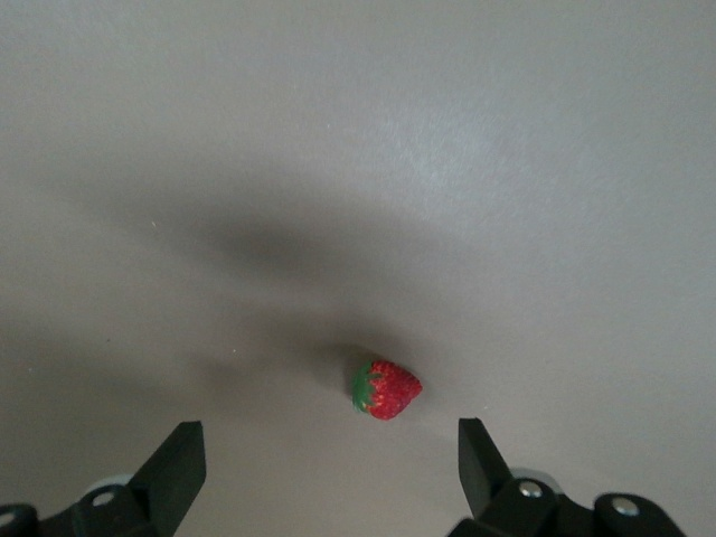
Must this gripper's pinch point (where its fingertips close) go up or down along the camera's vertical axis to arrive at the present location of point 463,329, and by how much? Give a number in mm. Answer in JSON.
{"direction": "up", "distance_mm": 27}

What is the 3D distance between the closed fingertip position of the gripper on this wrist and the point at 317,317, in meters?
0.089

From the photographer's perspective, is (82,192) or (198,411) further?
(198,411)

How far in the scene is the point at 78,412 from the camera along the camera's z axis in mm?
263

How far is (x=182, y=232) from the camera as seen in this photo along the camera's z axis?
0.238 m

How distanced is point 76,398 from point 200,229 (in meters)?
0.134

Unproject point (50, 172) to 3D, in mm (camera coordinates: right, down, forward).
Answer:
(-169, -53, 234)

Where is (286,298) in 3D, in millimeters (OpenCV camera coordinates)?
(-41, 16, 244)

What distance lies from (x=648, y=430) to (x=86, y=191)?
1.130 ft

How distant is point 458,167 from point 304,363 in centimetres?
13.8

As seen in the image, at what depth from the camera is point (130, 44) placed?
22.0 cm

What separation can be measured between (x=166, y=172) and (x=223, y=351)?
0.105 m

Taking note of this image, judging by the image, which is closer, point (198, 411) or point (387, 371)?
point (387, 371)

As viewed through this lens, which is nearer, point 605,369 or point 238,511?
point 605,369

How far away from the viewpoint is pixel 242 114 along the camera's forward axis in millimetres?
225

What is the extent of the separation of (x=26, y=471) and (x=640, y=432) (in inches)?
14.78

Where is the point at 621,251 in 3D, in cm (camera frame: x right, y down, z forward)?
(13.9, -1.0, 22.9)

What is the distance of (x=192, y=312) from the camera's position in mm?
248

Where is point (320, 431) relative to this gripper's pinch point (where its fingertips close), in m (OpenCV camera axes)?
(-0.013, 0.037, 0.095)

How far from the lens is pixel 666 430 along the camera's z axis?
0.247m

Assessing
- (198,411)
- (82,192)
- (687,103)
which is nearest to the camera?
(687,103)

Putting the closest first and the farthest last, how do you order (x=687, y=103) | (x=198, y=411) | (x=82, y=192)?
(x=687, y=103), (x=82, y=192), (x=198, y=411)

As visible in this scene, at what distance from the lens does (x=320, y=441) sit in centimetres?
26.0

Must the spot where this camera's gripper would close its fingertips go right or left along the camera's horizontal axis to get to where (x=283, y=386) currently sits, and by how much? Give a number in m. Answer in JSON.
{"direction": "left", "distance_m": 0.035}

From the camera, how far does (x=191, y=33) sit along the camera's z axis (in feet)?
0.713

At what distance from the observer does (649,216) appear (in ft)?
0.737

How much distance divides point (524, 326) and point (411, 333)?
0.206ft
